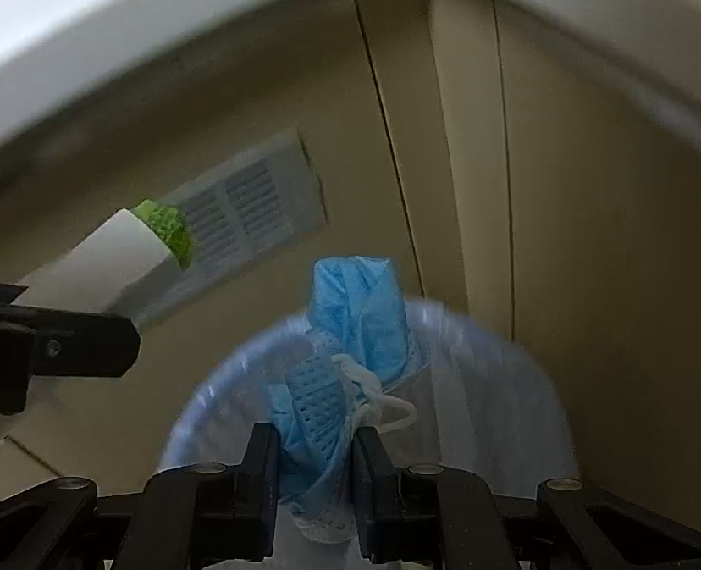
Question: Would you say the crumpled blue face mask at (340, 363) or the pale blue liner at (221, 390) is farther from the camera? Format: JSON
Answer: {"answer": "pale blue liner"}

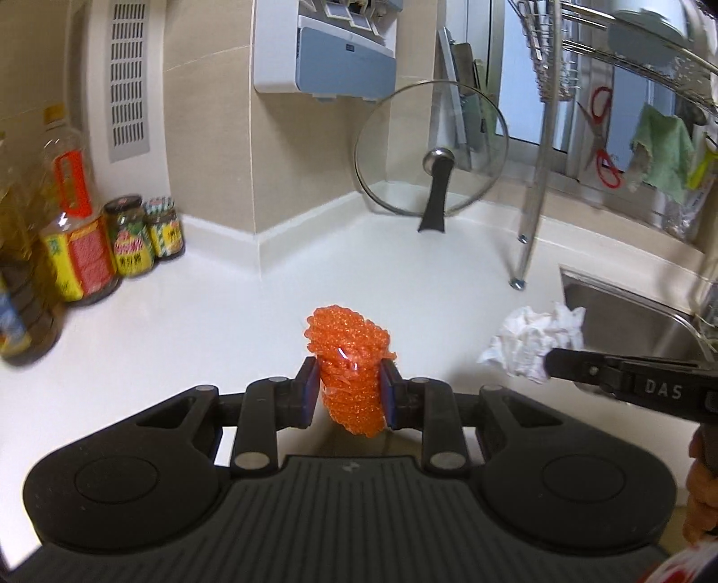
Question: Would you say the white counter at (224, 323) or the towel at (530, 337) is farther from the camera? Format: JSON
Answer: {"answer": "white counter"}

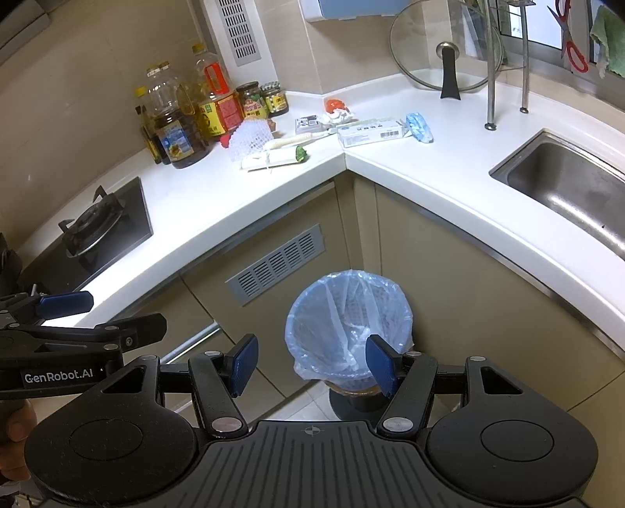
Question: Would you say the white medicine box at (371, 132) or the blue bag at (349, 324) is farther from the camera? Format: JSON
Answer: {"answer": "blue bag"}

